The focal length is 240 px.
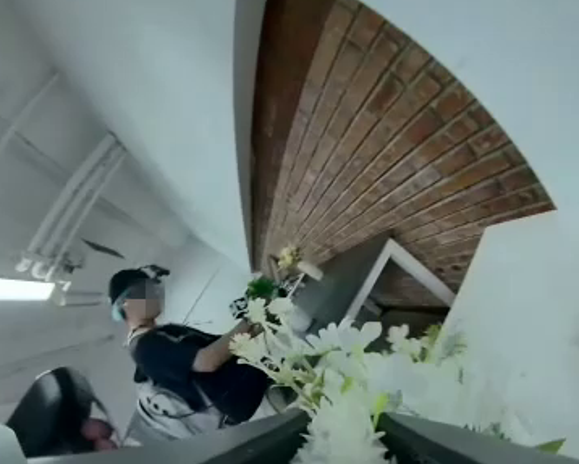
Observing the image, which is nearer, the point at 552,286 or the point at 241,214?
the point at 552,286

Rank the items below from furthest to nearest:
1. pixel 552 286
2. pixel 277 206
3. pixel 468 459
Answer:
pixel 277 206 → pixel 552 286 → pixel 468 459

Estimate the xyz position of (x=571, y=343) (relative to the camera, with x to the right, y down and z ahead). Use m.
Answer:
(0.281, 0.096, 0.124)

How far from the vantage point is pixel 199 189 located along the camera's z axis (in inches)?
68.37

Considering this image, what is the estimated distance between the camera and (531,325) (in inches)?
7.17

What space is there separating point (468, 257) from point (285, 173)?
85.8 centimetres

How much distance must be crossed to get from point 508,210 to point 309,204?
89.8 cm

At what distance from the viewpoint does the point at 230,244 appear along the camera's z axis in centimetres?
317.9

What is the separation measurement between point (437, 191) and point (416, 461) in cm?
73.9

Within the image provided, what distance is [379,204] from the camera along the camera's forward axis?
0.887 metres

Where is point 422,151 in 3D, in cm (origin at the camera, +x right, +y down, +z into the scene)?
(33.3, -22.7, 57.9)

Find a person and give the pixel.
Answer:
(183,356)

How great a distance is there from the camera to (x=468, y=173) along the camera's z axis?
522 mm

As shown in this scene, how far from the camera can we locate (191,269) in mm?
5140

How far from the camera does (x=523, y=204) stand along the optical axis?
1.464 ft

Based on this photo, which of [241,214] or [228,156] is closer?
[228,156]

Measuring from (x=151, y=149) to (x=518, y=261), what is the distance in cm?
189.1

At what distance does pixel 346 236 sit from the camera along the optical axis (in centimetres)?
128.7
